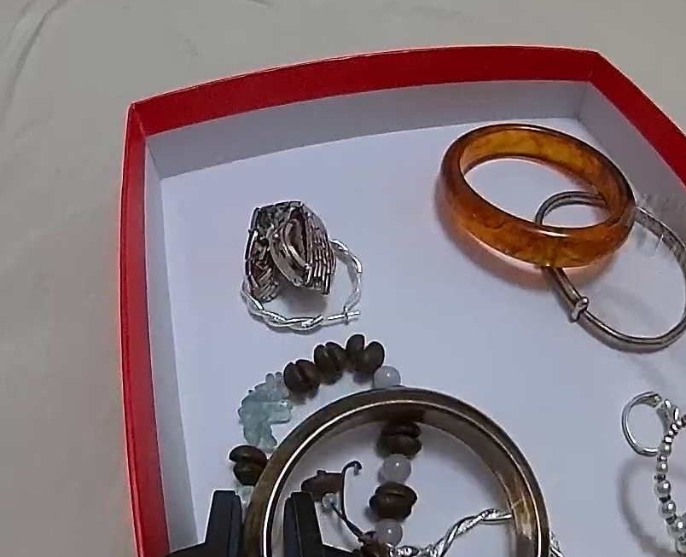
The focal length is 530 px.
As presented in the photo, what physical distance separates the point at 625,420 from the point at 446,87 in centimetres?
14.2

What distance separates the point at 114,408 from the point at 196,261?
0.187 ft

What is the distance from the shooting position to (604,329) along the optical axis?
15.9 cm

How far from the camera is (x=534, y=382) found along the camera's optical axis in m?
0.15

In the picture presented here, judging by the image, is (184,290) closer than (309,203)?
Yes

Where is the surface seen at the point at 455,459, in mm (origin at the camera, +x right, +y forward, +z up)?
(31, 131, -46)

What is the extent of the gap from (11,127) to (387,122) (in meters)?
0.20

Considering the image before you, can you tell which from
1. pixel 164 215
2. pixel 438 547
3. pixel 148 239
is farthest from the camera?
pixel 164 215

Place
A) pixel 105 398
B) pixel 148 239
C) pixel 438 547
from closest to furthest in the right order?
pixel 438 547, pixel 105 398, pixel 148 239

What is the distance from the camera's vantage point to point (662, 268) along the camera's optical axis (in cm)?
17.6

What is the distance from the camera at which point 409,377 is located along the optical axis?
0.481ft

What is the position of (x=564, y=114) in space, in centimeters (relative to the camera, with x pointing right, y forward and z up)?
(10.5, 22.5, 7.9)

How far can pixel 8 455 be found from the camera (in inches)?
4.97

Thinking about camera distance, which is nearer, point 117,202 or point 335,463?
point 335,463

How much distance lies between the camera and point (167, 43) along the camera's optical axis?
0.943 ft

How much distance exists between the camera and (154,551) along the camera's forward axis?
0.09 meters

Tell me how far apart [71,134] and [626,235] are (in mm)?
244

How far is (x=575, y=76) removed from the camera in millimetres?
213

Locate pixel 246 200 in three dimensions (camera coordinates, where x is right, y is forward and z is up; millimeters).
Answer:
(-34, 188, 29)

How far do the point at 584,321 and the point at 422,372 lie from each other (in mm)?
61

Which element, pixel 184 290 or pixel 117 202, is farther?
pixel 117 202

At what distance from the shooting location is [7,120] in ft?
0.80

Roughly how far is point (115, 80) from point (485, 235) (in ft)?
0.70
